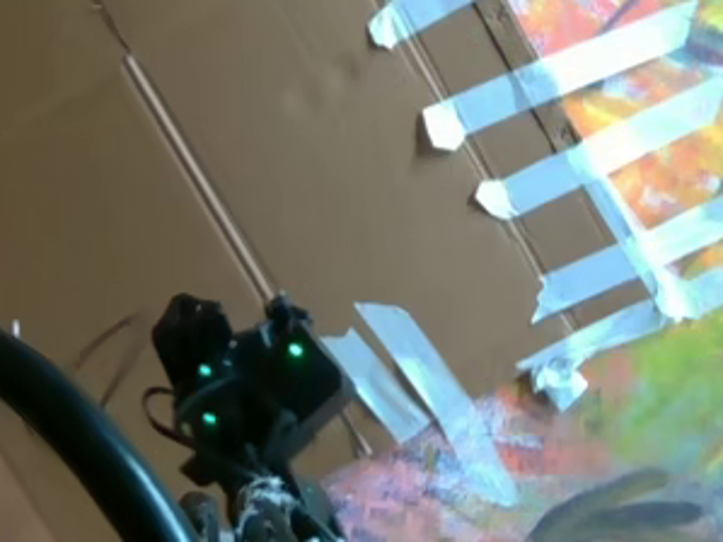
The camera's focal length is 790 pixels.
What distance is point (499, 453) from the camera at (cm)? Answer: 106.0 centimetres
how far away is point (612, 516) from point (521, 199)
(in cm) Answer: 43.5 centimetres
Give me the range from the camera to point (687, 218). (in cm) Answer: 101.5 centimetres
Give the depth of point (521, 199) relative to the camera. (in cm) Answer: 99.5 centimetres
